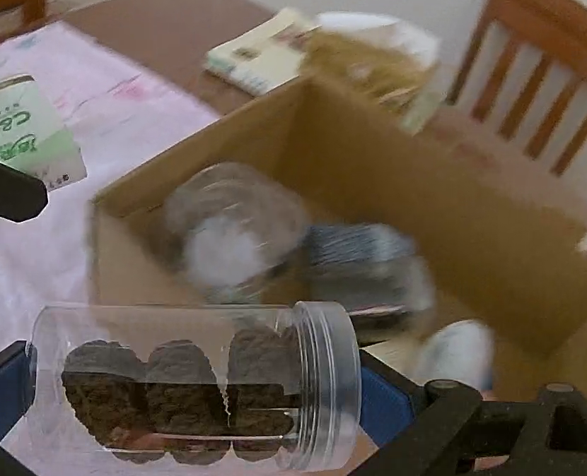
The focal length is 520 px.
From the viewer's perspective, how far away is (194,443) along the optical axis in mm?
116

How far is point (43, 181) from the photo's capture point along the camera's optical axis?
0.586 ft

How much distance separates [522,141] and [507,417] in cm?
129.2

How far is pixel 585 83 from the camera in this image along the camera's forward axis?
1.08 meters

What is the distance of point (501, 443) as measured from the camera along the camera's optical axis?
0.09 m

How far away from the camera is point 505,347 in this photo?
1.320 ft

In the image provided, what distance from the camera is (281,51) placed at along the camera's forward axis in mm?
594

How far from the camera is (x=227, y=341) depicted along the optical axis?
0.407 feet

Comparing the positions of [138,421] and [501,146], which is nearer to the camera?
[138,421]

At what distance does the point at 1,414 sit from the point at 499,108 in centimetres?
132.3

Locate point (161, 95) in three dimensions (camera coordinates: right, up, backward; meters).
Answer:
(-0.127, 0.141, -0.493)

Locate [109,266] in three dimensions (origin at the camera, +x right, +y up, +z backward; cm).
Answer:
(-9.7, -1.6, -26.7)

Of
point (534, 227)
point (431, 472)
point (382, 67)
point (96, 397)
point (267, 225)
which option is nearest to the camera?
point (431, 472)

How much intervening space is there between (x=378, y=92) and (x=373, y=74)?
0.062 ft

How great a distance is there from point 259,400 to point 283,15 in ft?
2.02

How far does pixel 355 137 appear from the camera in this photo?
0.40 meters

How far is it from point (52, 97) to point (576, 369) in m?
0.50

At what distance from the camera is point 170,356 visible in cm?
11.7

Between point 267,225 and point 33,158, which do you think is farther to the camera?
point 267,225

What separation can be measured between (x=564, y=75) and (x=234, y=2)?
0.84m

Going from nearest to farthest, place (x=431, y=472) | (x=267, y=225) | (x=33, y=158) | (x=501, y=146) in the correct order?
(x=431, y=472) → (x=33, y=158) → (x=267, y=225) → (x=501, y=146)

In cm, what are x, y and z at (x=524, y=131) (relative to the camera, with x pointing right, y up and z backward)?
(58.9, 25.7, -121.5)

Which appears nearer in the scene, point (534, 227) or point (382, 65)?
point (534, 227)
